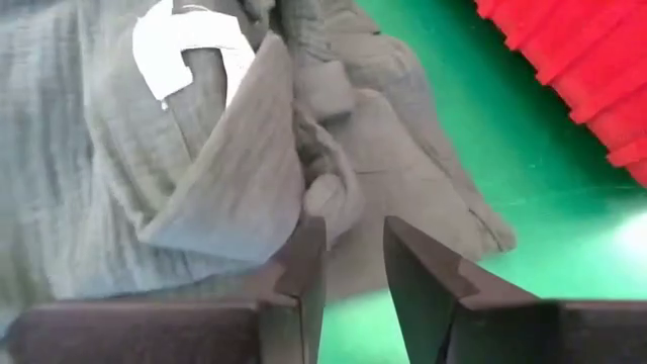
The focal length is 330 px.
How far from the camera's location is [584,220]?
203 millimetres

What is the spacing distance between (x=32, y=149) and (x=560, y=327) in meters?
0.212

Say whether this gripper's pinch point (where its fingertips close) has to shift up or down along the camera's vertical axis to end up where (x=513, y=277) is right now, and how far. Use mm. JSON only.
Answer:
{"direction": "down", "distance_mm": 34}

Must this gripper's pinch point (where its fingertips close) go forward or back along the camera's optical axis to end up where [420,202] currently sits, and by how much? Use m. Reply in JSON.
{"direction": "forward", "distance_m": 0.074}

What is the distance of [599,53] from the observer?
0.180 metres

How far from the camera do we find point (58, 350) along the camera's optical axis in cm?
3.5

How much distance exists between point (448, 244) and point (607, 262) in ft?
0.340

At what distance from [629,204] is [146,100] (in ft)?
0.951

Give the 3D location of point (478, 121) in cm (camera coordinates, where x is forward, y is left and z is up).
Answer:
(22.5, -10.7, 4.2)

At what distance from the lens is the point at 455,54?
249mm

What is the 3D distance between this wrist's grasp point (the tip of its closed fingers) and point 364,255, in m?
0.068

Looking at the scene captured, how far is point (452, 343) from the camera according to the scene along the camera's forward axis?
0.062 metres

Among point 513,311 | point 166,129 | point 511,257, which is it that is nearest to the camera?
point 513,311

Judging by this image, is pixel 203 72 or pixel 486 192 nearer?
pixel 203 72

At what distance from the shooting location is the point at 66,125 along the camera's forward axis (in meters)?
0.165

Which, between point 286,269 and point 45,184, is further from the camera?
point 45,184

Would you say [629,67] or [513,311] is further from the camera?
[629,67]

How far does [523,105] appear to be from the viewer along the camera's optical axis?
0.236m

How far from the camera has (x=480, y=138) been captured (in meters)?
0.219

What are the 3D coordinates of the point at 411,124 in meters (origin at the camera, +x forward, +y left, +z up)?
(0.202, -0.055, 0.036)

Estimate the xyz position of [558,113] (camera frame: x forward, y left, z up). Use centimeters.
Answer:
(23.8, -17.2, 5.1)

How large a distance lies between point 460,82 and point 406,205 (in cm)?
11.6

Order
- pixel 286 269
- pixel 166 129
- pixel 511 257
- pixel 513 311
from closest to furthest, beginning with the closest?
1. pixel 513 311
2. pixel 286 269
3. pixel 166 129
4. pixel 511 257

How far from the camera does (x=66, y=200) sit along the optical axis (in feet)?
0.514

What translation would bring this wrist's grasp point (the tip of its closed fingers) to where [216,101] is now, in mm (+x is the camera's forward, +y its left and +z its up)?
(28, 55, 53)

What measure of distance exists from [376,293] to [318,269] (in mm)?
102

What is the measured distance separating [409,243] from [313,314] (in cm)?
2.9
